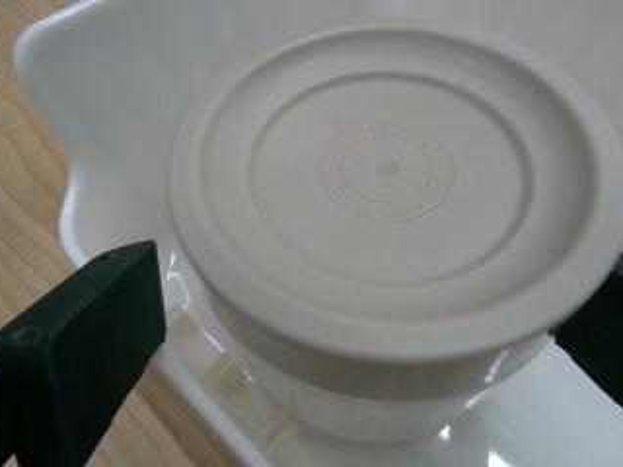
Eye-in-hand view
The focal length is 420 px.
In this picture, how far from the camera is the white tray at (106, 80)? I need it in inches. The white tray at (106, 80) sits about 4.7 inches away.
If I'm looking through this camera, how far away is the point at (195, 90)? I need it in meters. About 0.145 meters from the camera.
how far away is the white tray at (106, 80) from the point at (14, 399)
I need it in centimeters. About 9.1 centimeters.
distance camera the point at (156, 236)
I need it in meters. It's about 0.162 meters away.
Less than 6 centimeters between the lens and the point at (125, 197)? nope
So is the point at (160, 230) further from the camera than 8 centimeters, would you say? yep
